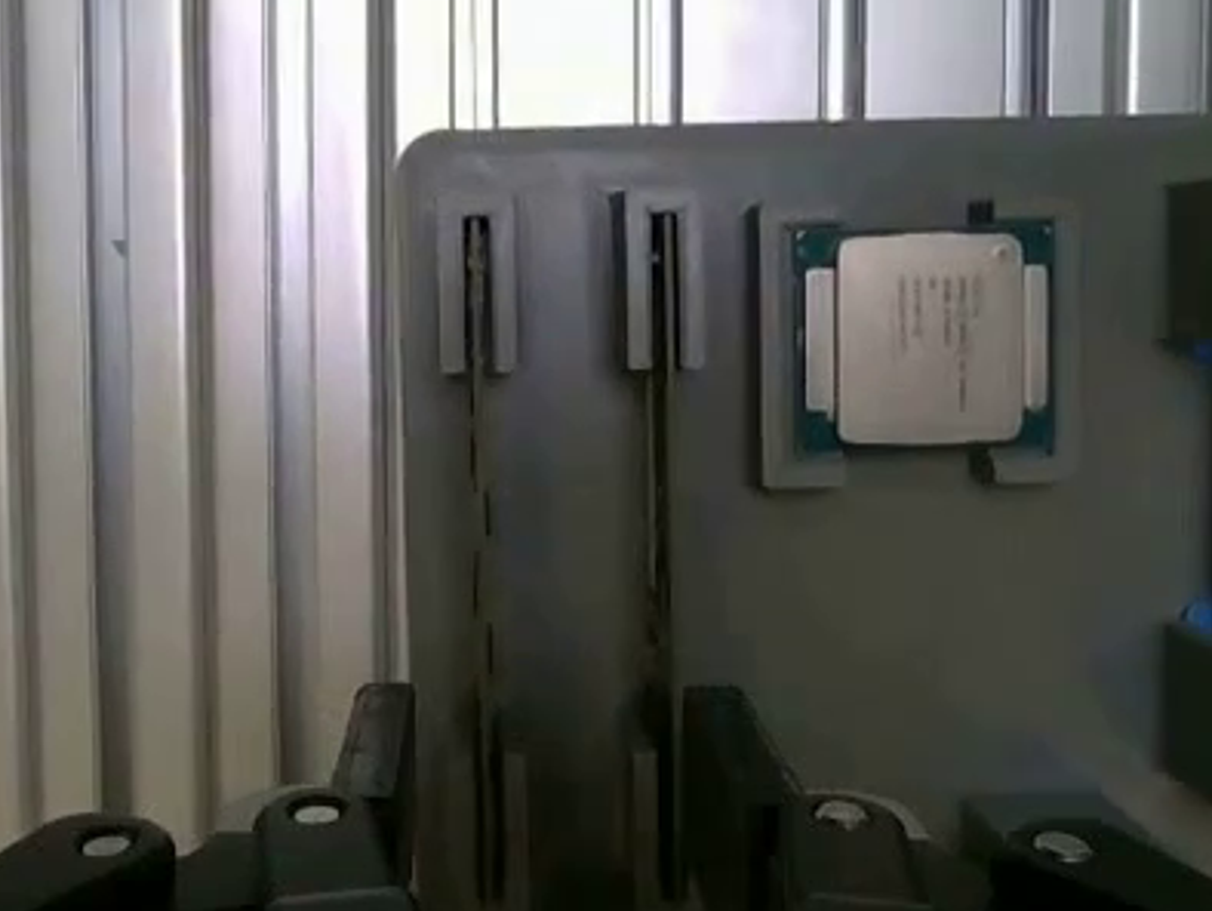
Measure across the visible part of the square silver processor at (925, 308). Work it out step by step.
Actual size ≈ 4.2 cm
Endpoints: (925, 235), (925, 444)
Size in pixels = 444 - 235 = 209 px
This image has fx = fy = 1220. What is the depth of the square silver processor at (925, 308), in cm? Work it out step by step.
Distance from the camera = focal length * actual size / size in pixels = 1220 * 4.2 / 209 = 24.5 cm
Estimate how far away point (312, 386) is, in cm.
26.5
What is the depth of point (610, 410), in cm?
25.5
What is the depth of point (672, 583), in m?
0.246
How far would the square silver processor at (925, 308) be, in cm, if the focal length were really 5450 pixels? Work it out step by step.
Distance from the camera = focal length * actual size / size in pixels = 5450 * 4.2 / 209 = 109.5 cm
